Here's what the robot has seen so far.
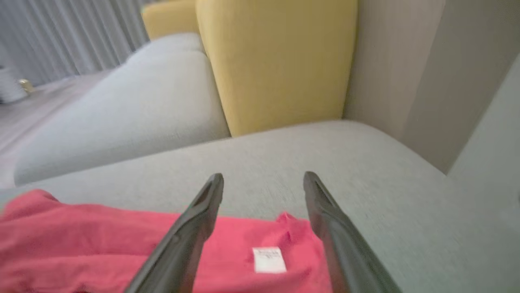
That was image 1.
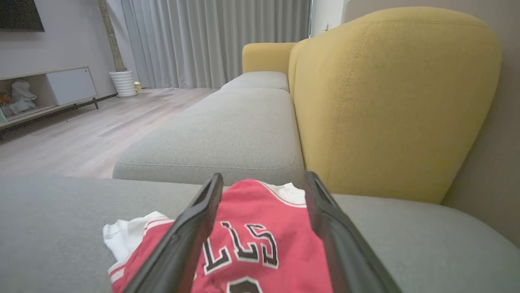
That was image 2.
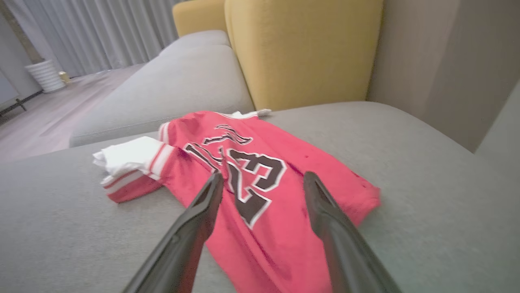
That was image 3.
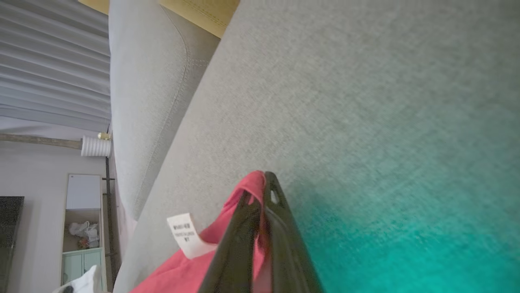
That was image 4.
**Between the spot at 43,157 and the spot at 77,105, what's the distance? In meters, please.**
0.953 m

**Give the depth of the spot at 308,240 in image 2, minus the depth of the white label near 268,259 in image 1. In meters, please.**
0.064 m

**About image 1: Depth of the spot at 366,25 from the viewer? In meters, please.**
0.399 m

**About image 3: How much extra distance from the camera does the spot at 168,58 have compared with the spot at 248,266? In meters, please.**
0.917 m

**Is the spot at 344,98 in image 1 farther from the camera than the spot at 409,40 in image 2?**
Yep

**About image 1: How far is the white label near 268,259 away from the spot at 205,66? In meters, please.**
1.053 m

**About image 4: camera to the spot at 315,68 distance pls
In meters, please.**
0.111 m

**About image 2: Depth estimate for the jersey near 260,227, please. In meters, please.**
0.248 m

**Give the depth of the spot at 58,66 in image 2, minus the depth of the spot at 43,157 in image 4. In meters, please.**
-0.371 m

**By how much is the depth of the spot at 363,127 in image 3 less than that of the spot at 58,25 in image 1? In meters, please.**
2.187 m

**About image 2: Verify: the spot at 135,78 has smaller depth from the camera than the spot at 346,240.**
Nope

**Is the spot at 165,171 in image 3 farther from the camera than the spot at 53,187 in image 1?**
Nope

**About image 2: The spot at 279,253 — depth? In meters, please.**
0.227 m

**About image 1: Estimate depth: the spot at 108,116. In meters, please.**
0.549 m

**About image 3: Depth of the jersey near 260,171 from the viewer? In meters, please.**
0.230 m

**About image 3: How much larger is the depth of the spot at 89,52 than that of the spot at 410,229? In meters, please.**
2.791 m

